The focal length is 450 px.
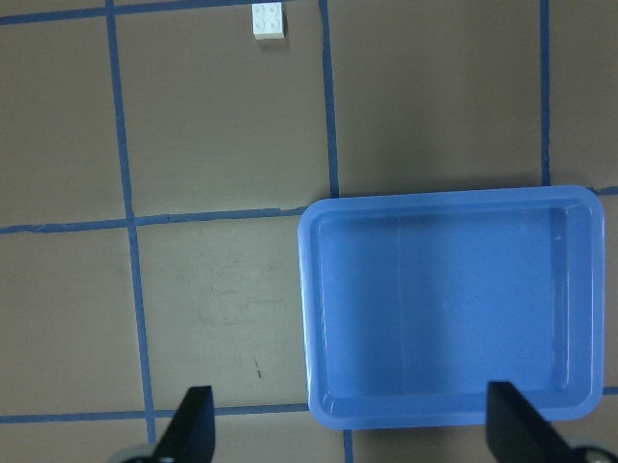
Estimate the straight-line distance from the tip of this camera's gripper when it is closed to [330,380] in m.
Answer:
0.40

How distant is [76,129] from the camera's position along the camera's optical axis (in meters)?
0.52

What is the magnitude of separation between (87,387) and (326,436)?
30.2 centimetres

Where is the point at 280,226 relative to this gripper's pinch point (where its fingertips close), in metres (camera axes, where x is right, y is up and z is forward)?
(-0.049, 0.066, 0.367)

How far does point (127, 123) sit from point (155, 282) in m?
0.19

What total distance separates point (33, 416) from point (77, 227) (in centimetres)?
24.8

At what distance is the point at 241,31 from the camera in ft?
1.67

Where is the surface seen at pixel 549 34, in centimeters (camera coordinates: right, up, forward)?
(26.7, 22.3, 49.9)

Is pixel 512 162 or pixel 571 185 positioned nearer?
pixel 571 185

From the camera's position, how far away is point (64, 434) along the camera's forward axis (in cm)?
56.0

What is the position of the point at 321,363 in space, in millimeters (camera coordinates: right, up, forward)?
(11, -153, 529)

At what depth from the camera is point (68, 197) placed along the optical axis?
20.92 inches

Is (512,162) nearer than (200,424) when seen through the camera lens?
No

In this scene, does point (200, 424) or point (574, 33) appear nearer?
point (200, 424)

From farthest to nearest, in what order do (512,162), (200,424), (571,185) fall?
1. (512,162)
2. (571,185)
3. (200,424)

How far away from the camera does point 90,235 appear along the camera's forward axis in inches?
21.06

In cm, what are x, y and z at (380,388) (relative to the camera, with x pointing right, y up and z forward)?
(8.4, -18.7, 54.1)

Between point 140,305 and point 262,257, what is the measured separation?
0.16 m

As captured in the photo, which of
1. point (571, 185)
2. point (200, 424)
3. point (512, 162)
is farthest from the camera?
point (512, 162)

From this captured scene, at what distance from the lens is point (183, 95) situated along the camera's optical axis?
51.7 centimetres

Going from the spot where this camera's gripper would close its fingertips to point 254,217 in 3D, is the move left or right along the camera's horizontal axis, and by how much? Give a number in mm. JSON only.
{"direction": "left", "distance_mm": 80}

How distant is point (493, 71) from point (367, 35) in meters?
0.15

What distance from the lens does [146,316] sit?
1.779 feet

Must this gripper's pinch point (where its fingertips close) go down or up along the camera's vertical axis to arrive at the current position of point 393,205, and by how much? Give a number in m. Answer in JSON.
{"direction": "up", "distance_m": 0.088}

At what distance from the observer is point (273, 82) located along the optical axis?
51.3cm

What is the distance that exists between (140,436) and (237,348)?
0.17 meters

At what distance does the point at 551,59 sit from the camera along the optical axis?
50.2 cm
